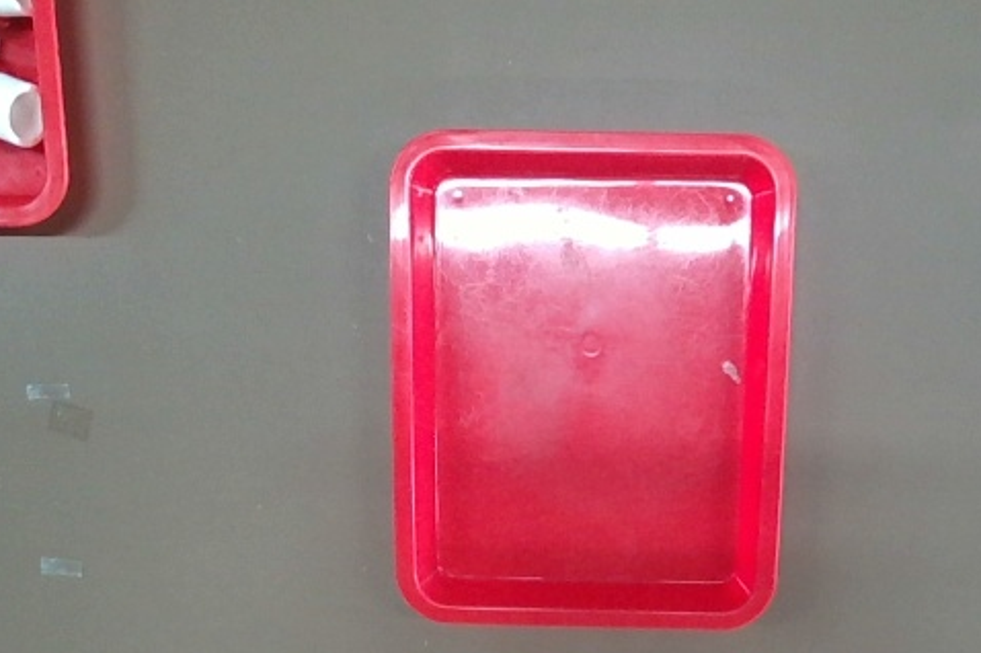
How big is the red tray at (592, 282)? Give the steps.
Real span: about 33.0 cm
Edge pixels: (582, 623), (594, 134)
Span in pixels = sqrt((594 - 582)^2 + (623 - 134)^2) = 489 px
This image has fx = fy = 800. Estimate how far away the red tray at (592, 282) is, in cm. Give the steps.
Depth = focal length * real span / span in pixels = 800 * 33.0 / 489 = 54.0 cm
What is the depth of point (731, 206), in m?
0.54
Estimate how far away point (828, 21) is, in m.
0.53
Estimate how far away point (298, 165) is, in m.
0.55
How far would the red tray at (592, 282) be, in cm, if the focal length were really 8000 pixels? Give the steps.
Depth = focal length * real span / span in pixels = 8000 * 33.0 / 489 = 539.9 cm
